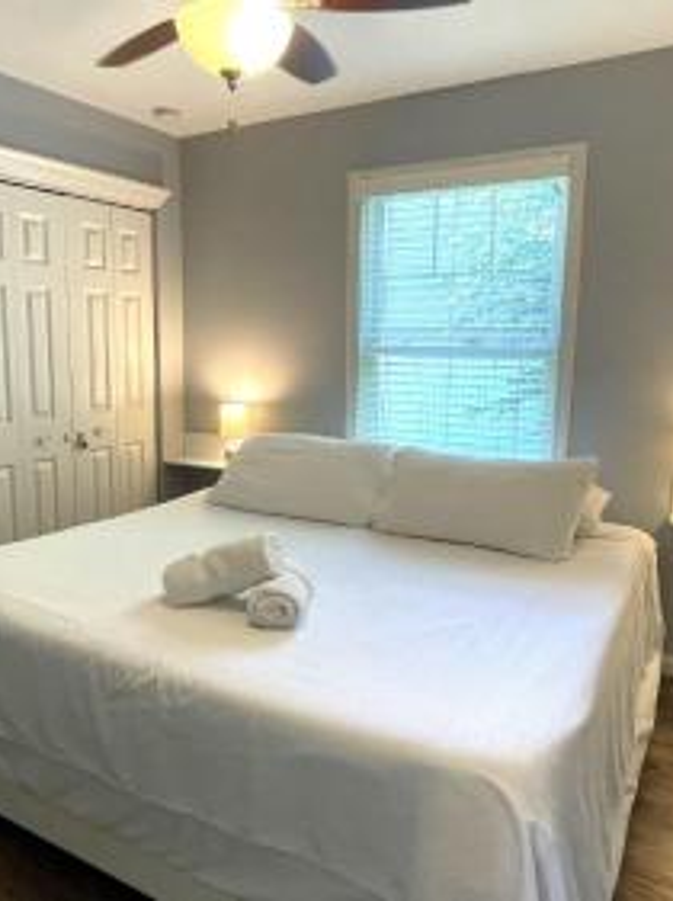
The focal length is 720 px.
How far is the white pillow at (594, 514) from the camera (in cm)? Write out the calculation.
Edge pixels: (602, 486), (585, 537)
Actual size ~ 19.7 cm
Size in pixels = sqrt((602 - 585)**2 + (537 - 486)**2) = 54 px
Distance = focal length * actual size / size in pixels = 720 * 19.7 / 54 = 262.7 cm
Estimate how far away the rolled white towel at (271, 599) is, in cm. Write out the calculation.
Edge pixels: (239, 596), (311, 596)
Actual size ~ 18.3 cm
Size in pixels = 311 - 239 = 72 px
Distance = focal length * actual size / size in pixels = 720 * 18.3 / 72 = 183.0 cm
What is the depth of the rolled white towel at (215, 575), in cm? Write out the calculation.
Edge pixels: (162, 589), (282, 554)
Actual size ~ 33.5 cm
Size in pixels = sqrt((282 - 162)**2 + (589 - 554)**2) = 125 px
Distance = focal length * actual size / size in pixels = 720 * 33.5 / 125 = 193.0 cm
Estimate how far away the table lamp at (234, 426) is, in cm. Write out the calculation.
Edge pixels: (228, 401), (228, 457)
Actual size ~ 30.0 cm
Size in pixels = 457 - 401 = 56 px
Distance = focal length * actual size / size in pixels = 720 * 30.0 / 56 = 385.7 cm
